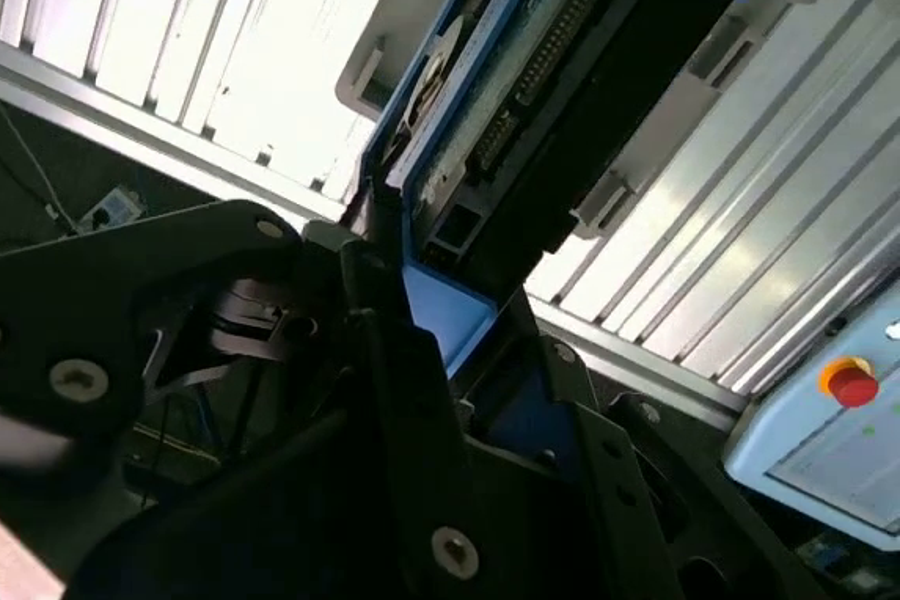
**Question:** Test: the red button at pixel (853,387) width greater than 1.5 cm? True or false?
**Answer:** true

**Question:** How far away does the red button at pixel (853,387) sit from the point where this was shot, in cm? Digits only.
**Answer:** 45.0

